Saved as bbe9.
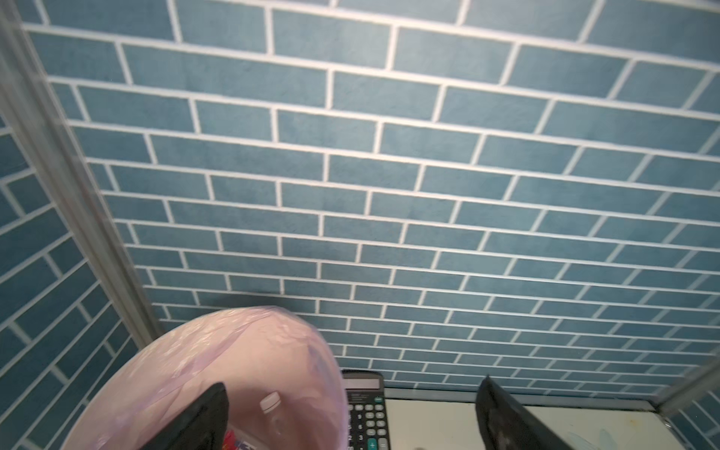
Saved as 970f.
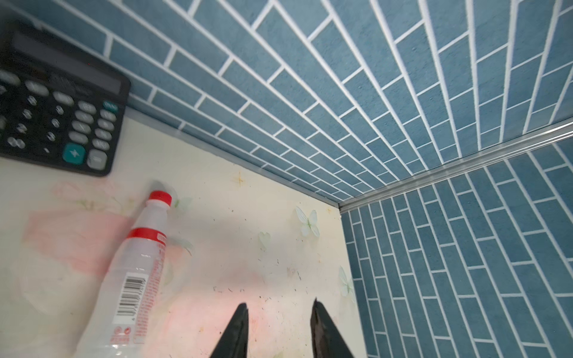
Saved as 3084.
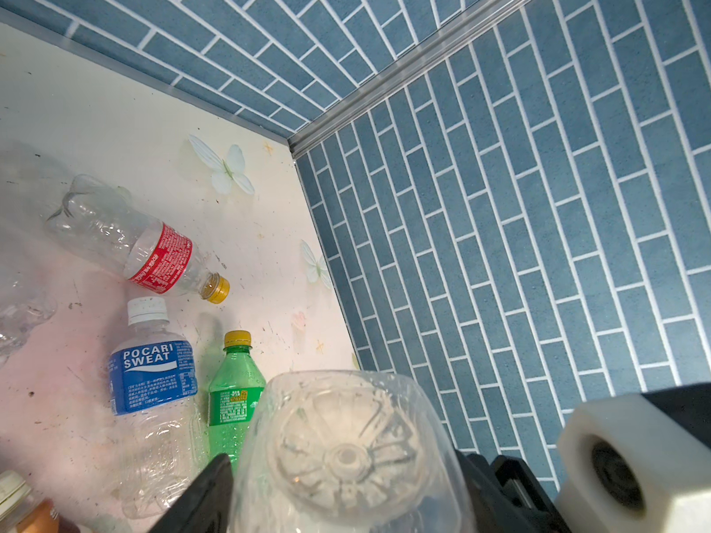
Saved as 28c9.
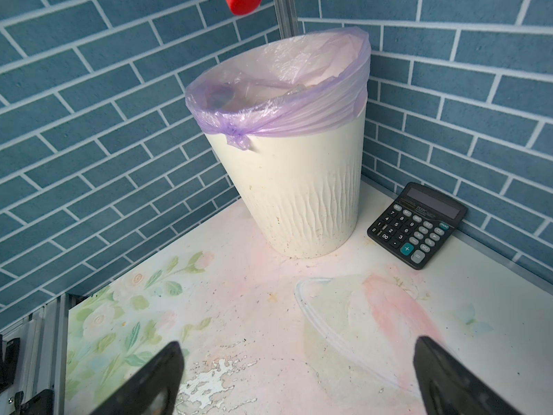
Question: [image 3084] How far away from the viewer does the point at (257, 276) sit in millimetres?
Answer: It's roughly 449 mm from the lens.

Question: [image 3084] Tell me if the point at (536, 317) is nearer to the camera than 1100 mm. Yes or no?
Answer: Yes.

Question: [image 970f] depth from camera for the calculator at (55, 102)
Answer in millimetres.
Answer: Looks like 245 mm.

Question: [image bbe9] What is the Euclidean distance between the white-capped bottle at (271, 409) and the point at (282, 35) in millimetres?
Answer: Somewhere around 514 mm.

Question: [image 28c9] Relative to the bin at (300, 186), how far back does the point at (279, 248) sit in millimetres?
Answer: The point at (279, 248) is 147 mm farther back.

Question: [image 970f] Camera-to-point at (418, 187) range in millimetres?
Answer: Depth: 657 mm.

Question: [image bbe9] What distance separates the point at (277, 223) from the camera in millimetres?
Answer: About 376 mm from the camera.

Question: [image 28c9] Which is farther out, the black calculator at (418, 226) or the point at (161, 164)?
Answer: The point at (161, 164) is the more distant one.

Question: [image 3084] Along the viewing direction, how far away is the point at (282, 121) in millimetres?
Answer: Depth: 633 mm.

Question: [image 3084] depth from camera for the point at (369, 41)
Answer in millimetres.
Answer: The point at (369, 41) sits about 529 mm away.

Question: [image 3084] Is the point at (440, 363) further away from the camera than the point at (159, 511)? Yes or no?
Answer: Yes.

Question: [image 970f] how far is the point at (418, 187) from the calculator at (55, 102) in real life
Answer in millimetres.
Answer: About 843 mm.

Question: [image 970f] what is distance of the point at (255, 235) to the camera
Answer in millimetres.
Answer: 434 mm.

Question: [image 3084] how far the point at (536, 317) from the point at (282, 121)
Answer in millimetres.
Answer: About 613 mm apart.

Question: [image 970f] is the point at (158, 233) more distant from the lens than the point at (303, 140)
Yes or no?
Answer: No.

